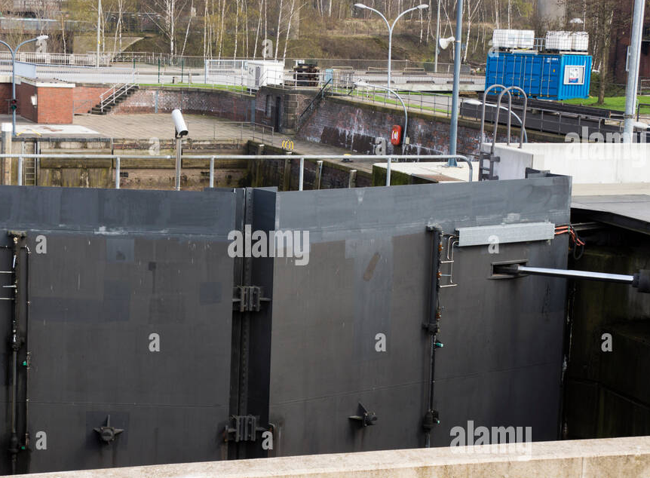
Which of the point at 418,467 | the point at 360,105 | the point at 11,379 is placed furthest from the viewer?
the point at 360,105

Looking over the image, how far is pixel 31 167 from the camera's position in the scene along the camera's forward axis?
36.9 metres

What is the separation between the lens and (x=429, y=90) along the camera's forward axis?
57550 millimetres

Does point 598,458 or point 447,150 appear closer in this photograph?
point 598,458

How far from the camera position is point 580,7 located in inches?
2243

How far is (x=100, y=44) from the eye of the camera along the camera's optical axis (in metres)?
77.8

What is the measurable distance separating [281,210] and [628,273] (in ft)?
20.0

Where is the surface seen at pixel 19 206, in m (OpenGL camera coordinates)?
(-3.39, 0.37, -11.61)

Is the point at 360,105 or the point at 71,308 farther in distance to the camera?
the point at 360,105

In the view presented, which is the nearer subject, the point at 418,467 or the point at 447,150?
the point at 418,467

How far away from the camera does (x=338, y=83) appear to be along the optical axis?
175 feet

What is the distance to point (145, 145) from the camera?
43.0m

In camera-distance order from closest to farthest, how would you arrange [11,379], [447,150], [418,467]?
[418,467] → [11,379] → [447,150]

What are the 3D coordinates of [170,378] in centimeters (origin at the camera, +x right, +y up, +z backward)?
(-172, -156, -1169)

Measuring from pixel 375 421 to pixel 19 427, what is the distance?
4098 millimetres

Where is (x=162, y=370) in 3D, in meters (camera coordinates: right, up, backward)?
(-1.81, -1.47, -11.67)

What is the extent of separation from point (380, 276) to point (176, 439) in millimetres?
3026

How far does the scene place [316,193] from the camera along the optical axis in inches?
460

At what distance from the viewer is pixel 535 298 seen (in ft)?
46.2

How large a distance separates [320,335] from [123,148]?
31954 millimetres

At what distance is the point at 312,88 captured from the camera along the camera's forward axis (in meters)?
50.6

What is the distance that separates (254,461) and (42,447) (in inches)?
257

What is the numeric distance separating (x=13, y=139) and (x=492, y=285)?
92.0ft
